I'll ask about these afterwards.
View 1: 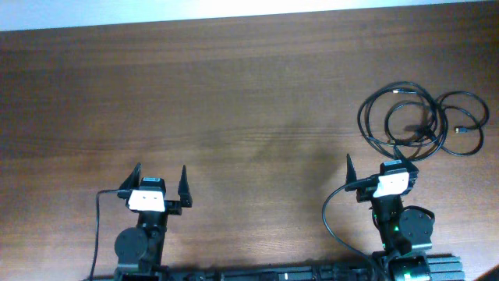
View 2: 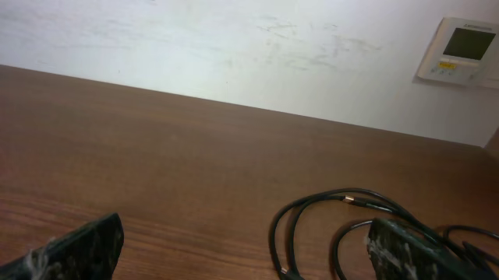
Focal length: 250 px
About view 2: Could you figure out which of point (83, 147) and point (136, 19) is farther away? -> point (136, 19)
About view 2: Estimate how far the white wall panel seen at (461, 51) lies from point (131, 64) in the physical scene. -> ~0.733 m
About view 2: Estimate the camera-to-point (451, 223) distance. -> ~0.368 m
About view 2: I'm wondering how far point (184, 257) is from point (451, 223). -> ~0.380 m
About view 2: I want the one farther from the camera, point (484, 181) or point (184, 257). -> point (484, 181)
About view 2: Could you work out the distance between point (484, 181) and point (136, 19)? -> ~0.794 m
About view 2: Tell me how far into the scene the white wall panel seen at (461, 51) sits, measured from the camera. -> ~0.523 m
